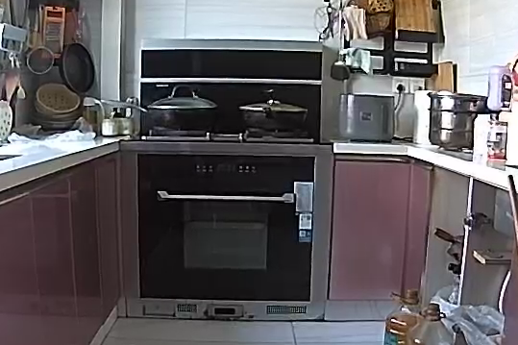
Can the hand, opened 2m, get around the oven @ (224, 221)? yep
